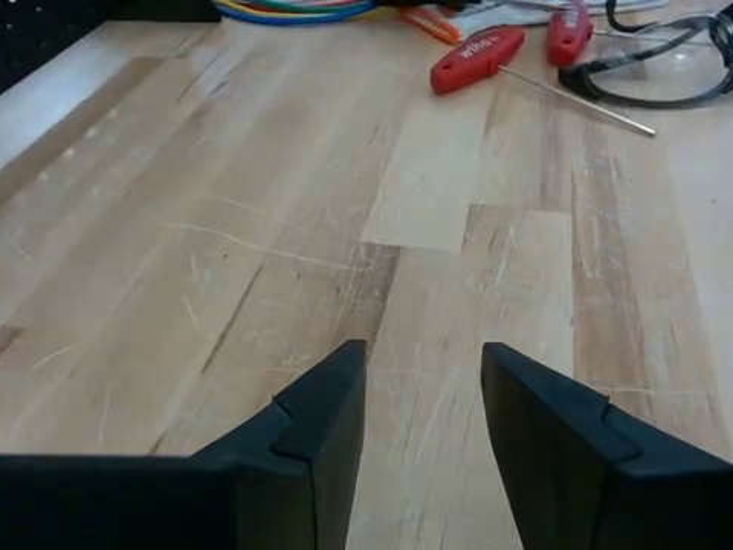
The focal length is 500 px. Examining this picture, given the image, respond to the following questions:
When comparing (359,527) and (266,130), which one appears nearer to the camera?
(359,527)

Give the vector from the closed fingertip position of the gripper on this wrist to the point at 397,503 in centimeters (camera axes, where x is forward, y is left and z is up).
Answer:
(3.1, 0.4, -4.5)

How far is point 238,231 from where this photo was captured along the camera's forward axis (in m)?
0.227

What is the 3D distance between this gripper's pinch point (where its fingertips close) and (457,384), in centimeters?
6.0

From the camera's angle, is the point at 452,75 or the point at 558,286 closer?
the point at 558,286

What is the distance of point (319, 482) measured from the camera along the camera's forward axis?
63 millimetres

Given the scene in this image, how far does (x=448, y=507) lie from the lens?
138 millimetres

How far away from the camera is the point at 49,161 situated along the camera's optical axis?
11.17 inches

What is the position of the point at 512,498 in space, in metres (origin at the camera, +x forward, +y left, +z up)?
(0.088, -0.026, -0.040)

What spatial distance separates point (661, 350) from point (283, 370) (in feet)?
0.426

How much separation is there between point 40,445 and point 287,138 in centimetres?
18.3

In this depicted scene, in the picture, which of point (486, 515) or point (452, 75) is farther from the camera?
point (452, 75)

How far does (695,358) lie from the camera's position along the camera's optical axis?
0.160 metres

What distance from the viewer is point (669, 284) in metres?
0.181

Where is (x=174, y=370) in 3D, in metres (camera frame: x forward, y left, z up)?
(0.179, 0.069, -0.034)

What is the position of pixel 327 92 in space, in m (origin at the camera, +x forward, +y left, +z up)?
(0.304, 0.024, 0.112)

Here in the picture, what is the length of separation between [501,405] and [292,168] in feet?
0.631

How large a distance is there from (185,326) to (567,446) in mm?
159

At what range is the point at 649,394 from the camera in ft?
0.504

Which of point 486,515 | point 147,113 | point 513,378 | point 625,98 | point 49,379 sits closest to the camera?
point 513,378

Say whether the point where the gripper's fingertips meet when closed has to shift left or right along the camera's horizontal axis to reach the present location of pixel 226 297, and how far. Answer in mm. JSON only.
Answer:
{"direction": "left", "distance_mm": 69}

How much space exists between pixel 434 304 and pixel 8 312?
176mm

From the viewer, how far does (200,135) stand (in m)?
0.286

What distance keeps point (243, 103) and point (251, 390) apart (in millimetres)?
201

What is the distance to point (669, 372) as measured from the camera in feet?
0.518

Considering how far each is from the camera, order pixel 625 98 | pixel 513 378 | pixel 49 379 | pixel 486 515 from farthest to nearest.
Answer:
pixel 625 98
pixel 49 379
pixel 486 515
pixel 513 378

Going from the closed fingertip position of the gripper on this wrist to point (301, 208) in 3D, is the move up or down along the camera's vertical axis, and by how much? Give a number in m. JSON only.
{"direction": "up", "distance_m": 0.051}
